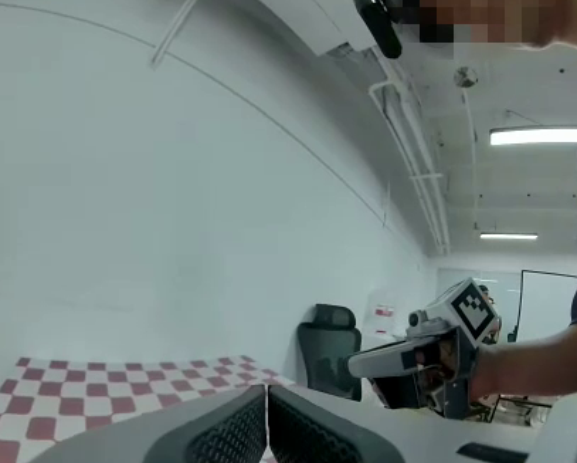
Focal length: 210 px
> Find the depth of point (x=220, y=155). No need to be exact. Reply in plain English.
The camera sees point (x=220, y=155) at a depth of 93 cm.
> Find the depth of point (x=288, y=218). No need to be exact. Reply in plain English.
The camera sees point (x=288, y=218) at a depth of 118 cm.
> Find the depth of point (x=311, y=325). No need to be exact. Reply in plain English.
The camera sees point (x=311, y=325) at a depth of 116 cm.
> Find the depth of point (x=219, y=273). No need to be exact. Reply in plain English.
The camera sees point (x=219, y=273) at a depth of 89 cm.
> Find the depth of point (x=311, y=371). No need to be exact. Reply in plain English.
The camera sees point (x=311, y=371) at a depth of 99 cm.
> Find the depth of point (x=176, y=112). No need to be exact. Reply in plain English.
The camera sees point (x=176, y=112) at a depth of 80 cm.
